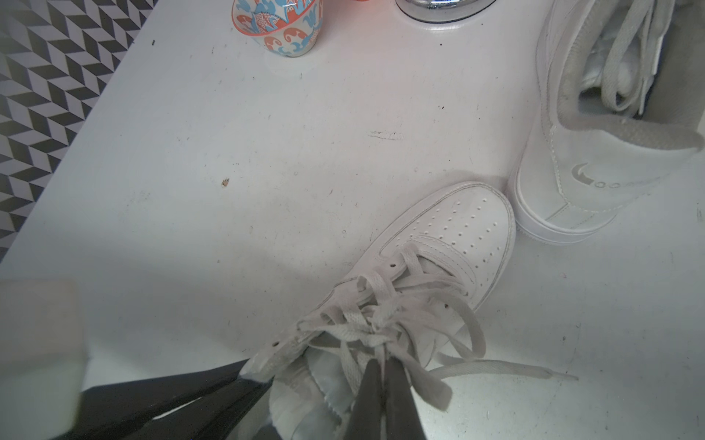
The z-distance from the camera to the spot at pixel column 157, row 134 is 35.8 cm.
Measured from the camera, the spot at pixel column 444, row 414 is 19.0 cm away.
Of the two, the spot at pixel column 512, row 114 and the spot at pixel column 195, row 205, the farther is the spot at pixel column 195, row 205.
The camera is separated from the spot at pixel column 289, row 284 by 24.6 cm.
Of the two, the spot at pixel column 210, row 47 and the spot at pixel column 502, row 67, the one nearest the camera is the spot at pixel column 502, row 67.
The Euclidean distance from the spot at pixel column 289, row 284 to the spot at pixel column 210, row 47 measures 38.8 cm.
